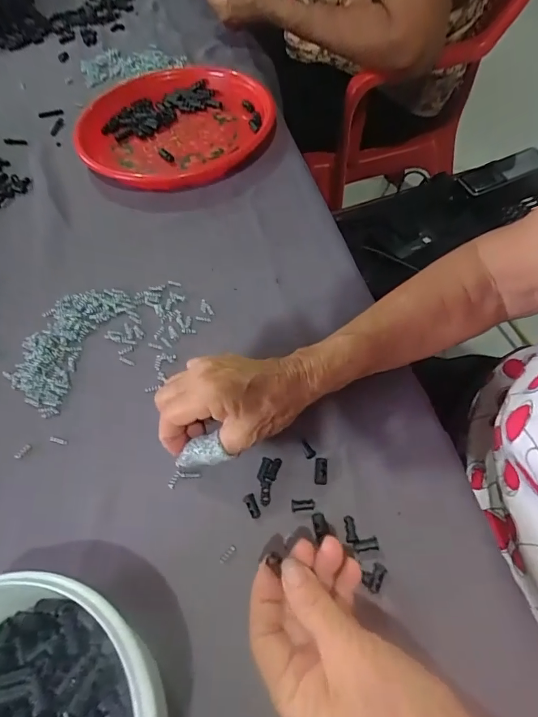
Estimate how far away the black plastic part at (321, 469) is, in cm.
33.1
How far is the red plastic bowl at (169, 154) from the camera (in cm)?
58.6
